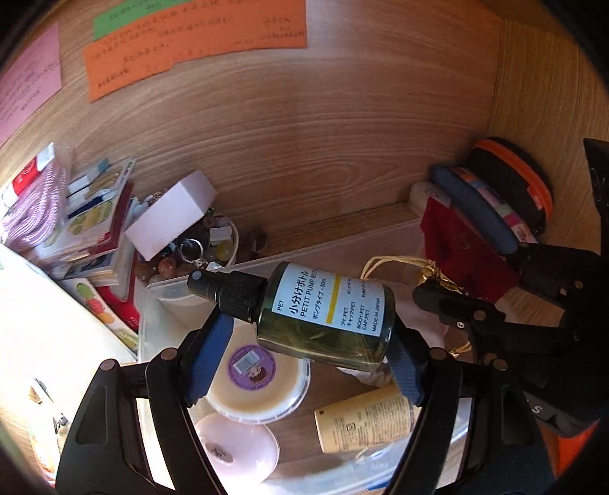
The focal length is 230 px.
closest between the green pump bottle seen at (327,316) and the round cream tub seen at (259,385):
green pump bottle
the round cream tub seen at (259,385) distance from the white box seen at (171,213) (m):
0.14
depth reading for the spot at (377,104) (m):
0.21
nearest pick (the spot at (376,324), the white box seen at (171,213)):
spot at (376,324)
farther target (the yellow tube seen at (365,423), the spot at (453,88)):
spot at (453,88)
